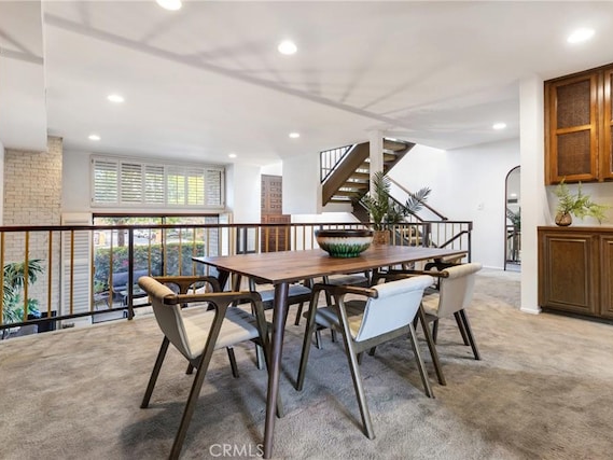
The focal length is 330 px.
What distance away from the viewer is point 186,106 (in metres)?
4.04

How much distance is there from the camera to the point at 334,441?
1406 millimetres

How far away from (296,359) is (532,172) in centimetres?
293

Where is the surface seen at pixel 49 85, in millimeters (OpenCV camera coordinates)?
(-2624, -1472, 3372)

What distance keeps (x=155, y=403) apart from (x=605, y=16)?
12.4 ft

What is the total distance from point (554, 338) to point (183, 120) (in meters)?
4.82

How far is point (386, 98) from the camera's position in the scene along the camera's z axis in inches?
150

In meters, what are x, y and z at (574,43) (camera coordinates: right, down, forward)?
(2.15, -1.49, 2.63)

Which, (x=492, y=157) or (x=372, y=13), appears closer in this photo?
(x=372, y=13)

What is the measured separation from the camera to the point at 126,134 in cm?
530

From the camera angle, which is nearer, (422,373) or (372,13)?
(422,373)

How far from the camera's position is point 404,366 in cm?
210

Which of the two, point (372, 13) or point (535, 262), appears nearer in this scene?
point (372, 13)

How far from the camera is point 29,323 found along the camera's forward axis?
264 cm

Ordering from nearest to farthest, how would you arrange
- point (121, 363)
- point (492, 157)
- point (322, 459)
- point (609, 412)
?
point (322, 459)
point (609, 412)
point (121, 363)
point (492, 157)

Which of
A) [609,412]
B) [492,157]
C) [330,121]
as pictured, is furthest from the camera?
[492,157]

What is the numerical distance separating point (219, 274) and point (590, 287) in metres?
3.27

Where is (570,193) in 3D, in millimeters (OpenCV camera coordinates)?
(2797, -389, 3480)

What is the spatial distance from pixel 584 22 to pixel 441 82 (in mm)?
1181

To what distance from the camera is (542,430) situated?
4.83 ft

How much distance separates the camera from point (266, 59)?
113 inches

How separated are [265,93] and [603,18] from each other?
2868mm

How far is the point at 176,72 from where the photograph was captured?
10.3 feet
